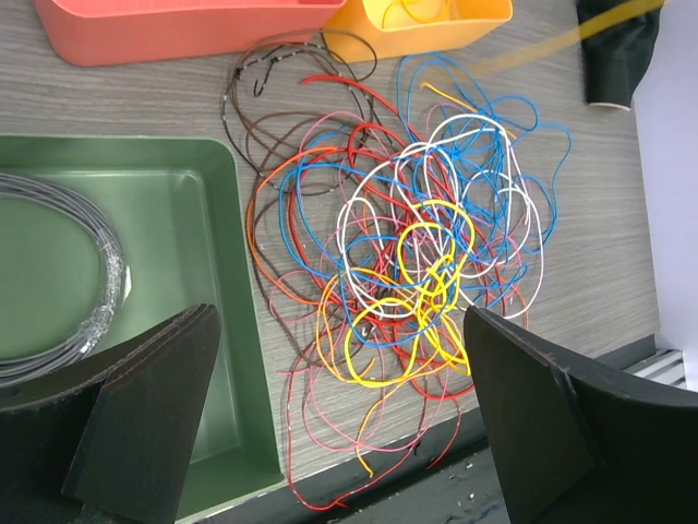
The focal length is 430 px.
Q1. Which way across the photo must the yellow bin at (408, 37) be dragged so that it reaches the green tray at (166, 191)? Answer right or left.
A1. Left.

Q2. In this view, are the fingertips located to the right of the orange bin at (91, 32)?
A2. Yes.

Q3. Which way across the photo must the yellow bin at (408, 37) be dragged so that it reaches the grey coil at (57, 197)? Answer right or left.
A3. Left.

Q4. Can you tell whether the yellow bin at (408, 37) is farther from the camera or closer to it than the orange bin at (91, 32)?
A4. Farther.

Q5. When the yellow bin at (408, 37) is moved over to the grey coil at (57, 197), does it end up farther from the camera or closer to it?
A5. Closer.

